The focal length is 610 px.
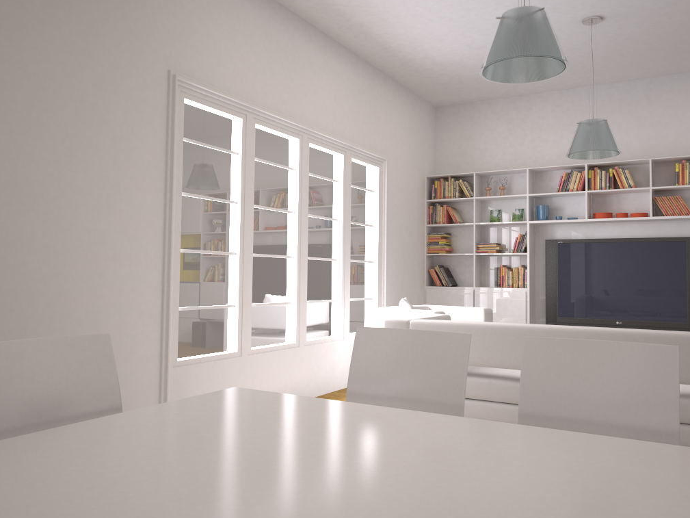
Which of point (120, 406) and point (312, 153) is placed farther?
point (312, 153)

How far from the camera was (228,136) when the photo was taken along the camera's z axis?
4724mm

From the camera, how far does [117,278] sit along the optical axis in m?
3.76

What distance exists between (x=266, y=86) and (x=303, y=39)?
0.81 meters

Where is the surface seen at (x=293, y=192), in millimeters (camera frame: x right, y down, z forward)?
(-471, -602, 5486)

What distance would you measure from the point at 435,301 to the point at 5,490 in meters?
7.02

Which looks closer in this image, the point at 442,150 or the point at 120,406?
the point at 120,406

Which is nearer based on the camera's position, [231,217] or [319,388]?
[231,217]

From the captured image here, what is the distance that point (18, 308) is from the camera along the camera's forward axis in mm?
3210

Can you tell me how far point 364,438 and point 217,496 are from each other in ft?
1.63

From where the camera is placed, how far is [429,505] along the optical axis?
109 centimetres

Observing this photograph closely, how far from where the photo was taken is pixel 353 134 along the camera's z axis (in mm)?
6354

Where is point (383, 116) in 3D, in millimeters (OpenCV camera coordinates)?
(451, -1647, 6985)

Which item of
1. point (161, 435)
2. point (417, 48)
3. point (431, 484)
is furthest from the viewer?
point (417, 48)

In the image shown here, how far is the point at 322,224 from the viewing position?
5.92 meters

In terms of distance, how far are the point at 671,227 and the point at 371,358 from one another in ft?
18.9

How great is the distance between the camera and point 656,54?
6332mm

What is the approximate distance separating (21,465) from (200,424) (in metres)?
0.47

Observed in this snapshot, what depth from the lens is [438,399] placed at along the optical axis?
7.21 feet

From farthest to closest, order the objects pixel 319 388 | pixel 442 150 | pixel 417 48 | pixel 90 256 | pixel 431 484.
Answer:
pixel 442 150 > pixel 417 48 > pixel 319 388 > pixel 90 256 > pixel 431 484

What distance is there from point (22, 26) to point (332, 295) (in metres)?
3.65

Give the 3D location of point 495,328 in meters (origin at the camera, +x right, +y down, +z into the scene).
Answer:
(0.91, 0.42, 3.67)

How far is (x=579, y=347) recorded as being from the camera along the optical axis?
80.3 inches
